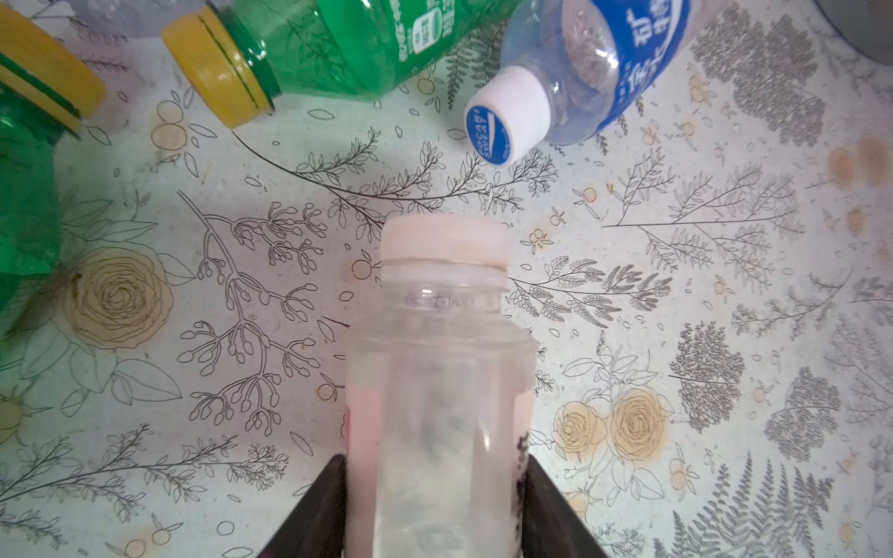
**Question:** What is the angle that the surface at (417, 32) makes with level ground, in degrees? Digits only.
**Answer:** 62

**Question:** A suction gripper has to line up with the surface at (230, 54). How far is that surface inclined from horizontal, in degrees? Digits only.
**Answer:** 6

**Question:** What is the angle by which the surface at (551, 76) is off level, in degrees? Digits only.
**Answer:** 19

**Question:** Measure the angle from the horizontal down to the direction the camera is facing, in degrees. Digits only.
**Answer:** 73

